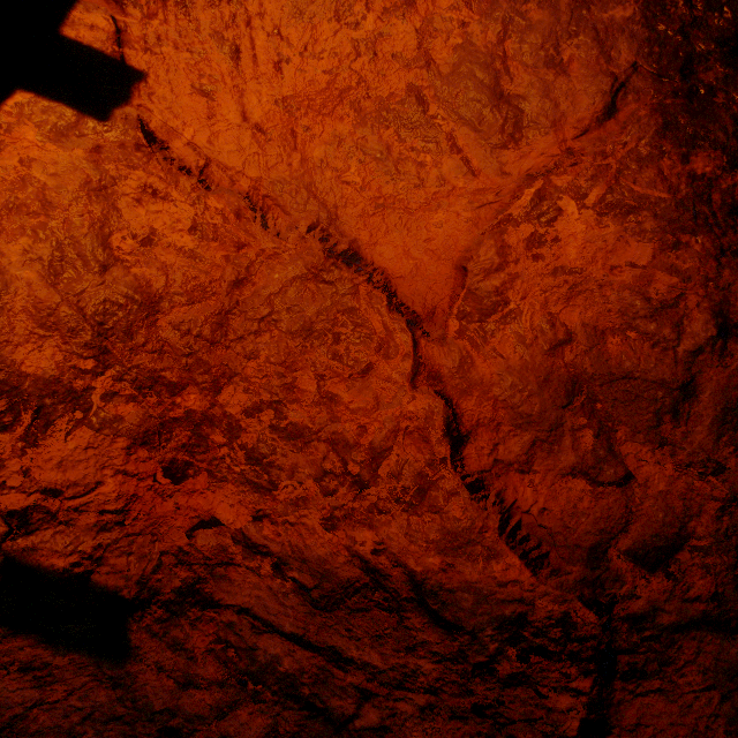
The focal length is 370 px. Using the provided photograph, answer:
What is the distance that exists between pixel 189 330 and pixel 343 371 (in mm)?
573

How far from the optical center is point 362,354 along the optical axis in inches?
50.6

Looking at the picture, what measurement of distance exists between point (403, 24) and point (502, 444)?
171 cm

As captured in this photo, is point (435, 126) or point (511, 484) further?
point (435, 126)

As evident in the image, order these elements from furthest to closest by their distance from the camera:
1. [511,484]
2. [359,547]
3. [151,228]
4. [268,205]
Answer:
[268,205] → [151,228] → [359,547] → [511,484]

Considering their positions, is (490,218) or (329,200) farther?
(329,200)

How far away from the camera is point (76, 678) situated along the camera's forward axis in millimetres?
1265

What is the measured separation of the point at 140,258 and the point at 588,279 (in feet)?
5.04

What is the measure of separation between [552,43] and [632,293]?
40.9 inches

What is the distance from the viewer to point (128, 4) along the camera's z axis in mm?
1465

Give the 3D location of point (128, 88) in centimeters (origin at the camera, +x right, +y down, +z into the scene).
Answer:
(-91, -106, 139)

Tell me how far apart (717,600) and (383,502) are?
1.10 metres

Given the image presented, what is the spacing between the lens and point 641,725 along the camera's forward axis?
1144 millimetres

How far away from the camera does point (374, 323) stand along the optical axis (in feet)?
4.31

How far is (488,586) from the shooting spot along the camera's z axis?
1.10 meters

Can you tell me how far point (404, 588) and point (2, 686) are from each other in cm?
134

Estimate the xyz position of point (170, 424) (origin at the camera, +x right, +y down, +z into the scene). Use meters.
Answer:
(-0.71, 0.20, 1.31)

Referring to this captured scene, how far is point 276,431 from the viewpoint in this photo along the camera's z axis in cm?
127

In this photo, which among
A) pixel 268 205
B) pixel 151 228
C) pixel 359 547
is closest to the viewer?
pixel 359 547

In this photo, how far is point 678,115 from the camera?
4.37 ft

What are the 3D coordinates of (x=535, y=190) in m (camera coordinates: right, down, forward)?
(0.59, -0.64, 1.32)

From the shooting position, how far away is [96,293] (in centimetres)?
122

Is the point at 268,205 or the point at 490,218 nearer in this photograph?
the point at 490,218
